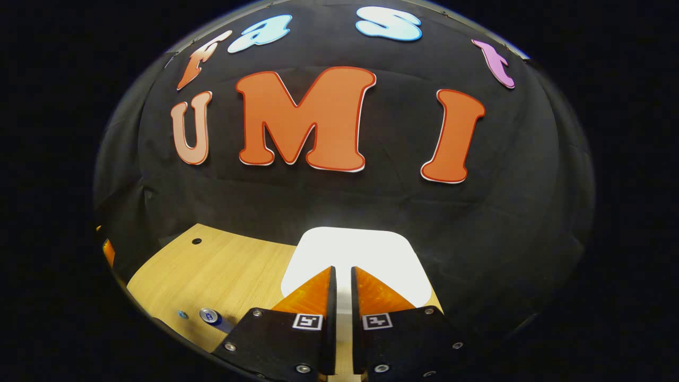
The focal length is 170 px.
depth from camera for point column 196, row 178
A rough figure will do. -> 0.48 m
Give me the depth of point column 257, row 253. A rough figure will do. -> 0.54 m
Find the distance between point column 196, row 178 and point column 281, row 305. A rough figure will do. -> 0.67 m
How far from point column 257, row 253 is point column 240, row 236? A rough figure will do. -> 0.15 m
